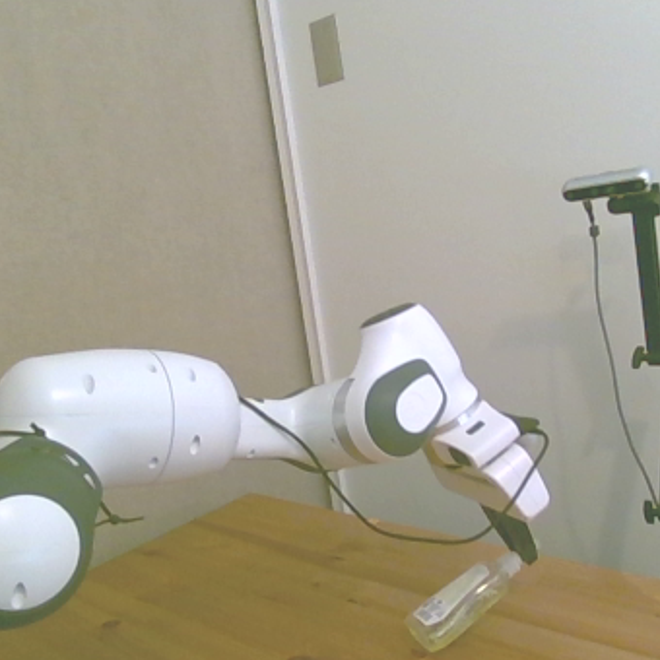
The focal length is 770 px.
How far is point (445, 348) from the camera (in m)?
0.810
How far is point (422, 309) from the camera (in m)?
0.809
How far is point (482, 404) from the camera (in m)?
0.837
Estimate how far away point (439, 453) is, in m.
0.833
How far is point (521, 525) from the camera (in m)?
0.889
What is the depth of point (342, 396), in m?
0.767
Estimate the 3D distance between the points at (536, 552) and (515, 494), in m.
0.157
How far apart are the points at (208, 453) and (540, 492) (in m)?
0.365
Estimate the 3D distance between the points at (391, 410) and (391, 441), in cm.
3.0
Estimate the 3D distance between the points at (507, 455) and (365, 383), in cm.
17.0
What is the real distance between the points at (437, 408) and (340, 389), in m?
0.100
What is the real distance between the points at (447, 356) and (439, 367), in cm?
1.7
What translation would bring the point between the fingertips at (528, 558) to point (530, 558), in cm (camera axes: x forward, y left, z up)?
-1.1, 0.0, 0.2
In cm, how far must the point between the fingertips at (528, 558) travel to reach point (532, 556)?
1.1
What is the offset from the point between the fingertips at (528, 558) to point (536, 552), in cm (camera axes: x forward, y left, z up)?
-0.9, -0.7, 0.9
